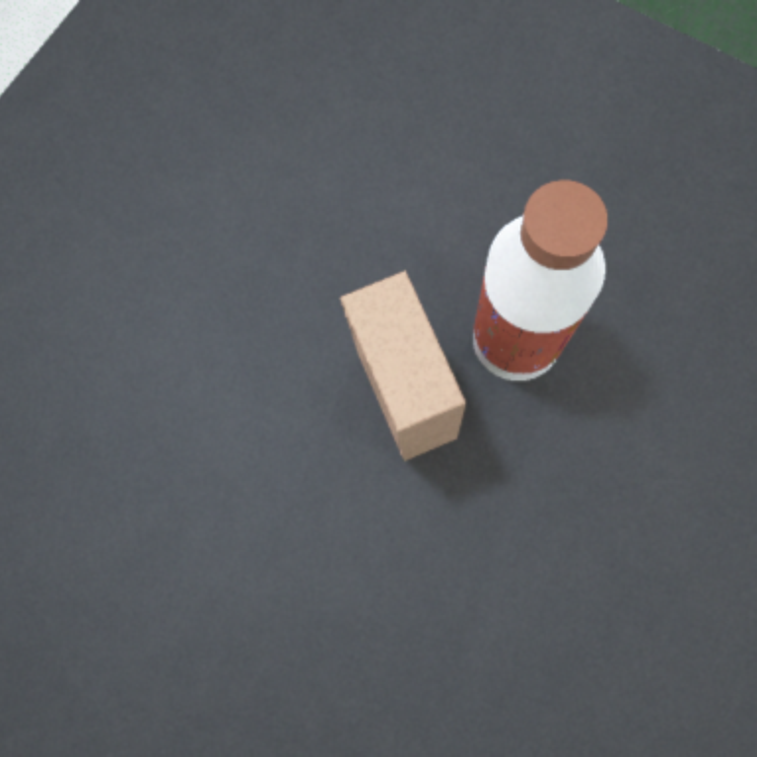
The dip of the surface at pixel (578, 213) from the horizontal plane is 0°.
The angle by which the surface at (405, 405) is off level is 0°.
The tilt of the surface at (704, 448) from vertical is 90°.
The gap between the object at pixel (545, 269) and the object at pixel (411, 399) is 2.9 cm.
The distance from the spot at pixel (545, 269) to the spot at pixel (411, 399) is 7.6 cm.
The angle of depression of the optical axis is 76°.
